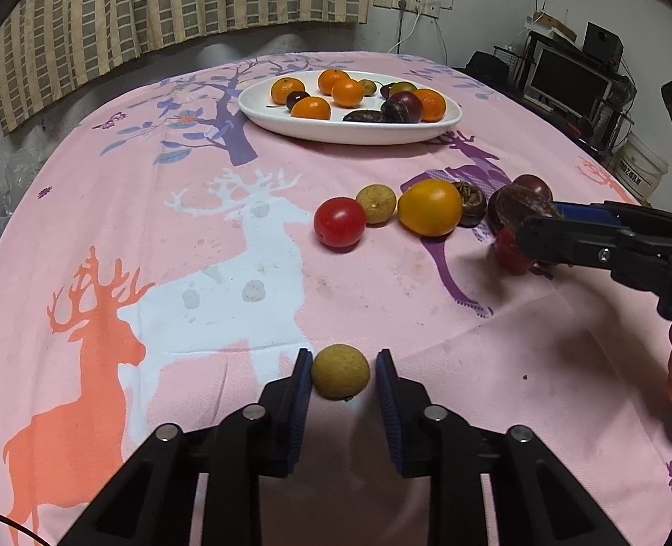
Q: What's the 3D distance the spot at column 385, row 162 to the spot at column 258, row 203?
A: 0.114 meters
Q: Is distance camera to the spot at column 490, row 385 smaller than 0.3 meters? Write 1 for yes and 0 for no.
A: 1
Q: closest to cam between the spot at column 159, row 71 and the spot at column 314, row 303?
A: the spot at column 314, row 303
Q: Where along the depth axis is the spot at column 408, row 323, counting from the camera?
A: 0.141 meters
Q: When you look at this photo, can you tell me which of the two, the spot at column 258, row 203 or the spot at column 361, row 106, is positioned farther away from the camera that took it?
A: the spot at column 361, row 106
